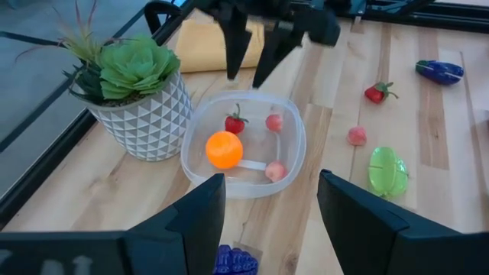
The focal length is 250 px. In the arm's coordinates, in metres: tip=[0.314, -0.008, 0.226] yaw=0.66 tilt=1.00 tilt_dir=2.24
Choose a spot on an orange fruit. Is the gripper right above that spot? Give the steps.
Orange fruit: at (223, 145)
Going straight down, the gripper lands: below the picture
Gap right in the picture ≈ -0.047 m
Gap up in the picture ≈ 0.152 m
Picture right, in the arm's axes = (cos(yaw), sin(yaw)) = (cos(0.66), sin(0.66)) = (0.790, 0.613)
Picture up, in the arm's axes = (-sin(yaw), cos(yaw)) = (-0.613, 0.790)
Move = gap right · picture right + gap up · picture up = -0.047 · (0.790, 0.613) + 0.152 · (-0.613, 0.790) = (-0.130, 0.091) m
Goal = tip + move = (0.314, -0.008) + (-0.130, 0.091) = (0.184, 0.083) m
Distance to move = √((-0.130)² + 0.091²) = 0.159 m
Lined up (within 0.02 m)? 0.159 ≥ 0.02, so no
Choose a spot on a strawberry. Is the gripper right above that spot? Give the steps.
Strawberry: at (234, 121)
Going straight down, the gripper lands: below the picture
Gap right in the picture ≈ -0.033 m
Gap up in the picture ≈ 0.207 m
Picture right, in the arm's axes = (cos(yaw), sin(yaw)) = (cos(0.66), sin(0.66)) = (0.790, 0.613)
Picture up, in the arm's axes = (-sin(yaw), cos(yaw)) = (-0.613, 0.790)
Move = gap right · picture right + gap up · picture up = -0.033 · (0.790, 0.613) + 0.207 · (-0.613, 0.790) = (-0.153, 0.143) m
Goal = tip + move = (0.314, -0.008) + (-0.153, 0.143) = (0.161, 0.135) m
Distance to move = √((-0.153)² + 0.143²) = 0.209 m
Lined up (within 0.02 m)? 0.209 ≥ 0.02, so no
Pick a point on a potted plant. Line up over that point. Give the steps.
Potted plant: at (131, 91)
Going straight down, the gripper lands: below the picture
Gap right in the picture ≈ -0.151 m
Gap up in the picture ≈ 0.176 m
Picture right, in the arm's axes = (cos(yaw), sin(yaw)) = (cos(0.66), sin(0.66)) = (0.790, 0.613)
Picture up, in the arm's axes = (-sin(yaw), cos(yaw)) = (-0.613, 0.790)
Move = gap right · picture right + gap up · picture up = -0.151 · (0.790, 0.613) + 0.176 · (-0.613, 0.790) = (-0.227, 0.046) m
Goal = tip + move = (0.314, -0.008) + (-0.227, 0.046) = (0.087, 0.038) m
Distance to move = √((-0.227)² + 0.046²) = 0.232 m
Lined up before the move (within 0.02 m)? 0.232 ≥ 0.02, so no
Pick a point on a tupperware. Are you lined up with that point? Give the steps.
Tupperware: at (269, 146)
Going straight down, the gripper lands: below the picture
Gap right in the picture ≈ 0.021 m
Gap up in the picture ≈ 0.181 m
Picture right, in the arm's axes = (cos(yaw), sin(yaw)) = (cos(0.66), sin(0.66)) = (0.790, 0.613)
Picture up, in the arm's axes = (-sin(yaw), cos(yaw)) = (-0.613, 0.790)
Move = gap right · picture right + gap up · picture up = 0.021 · (0.790, 0.613) + 0.181 · (-0.613, 0.790) = (-0.094, 0.156) m
Goal = tip + move = (0.314, -0.008) + (-0.094, 0.156) = (0.220, 0.148) m
Distance to move = √((-0.094)² + 0.156²) = 0.182 m
Lined up (within 0.02 m)? 0.182 ≥ 0.02, so no
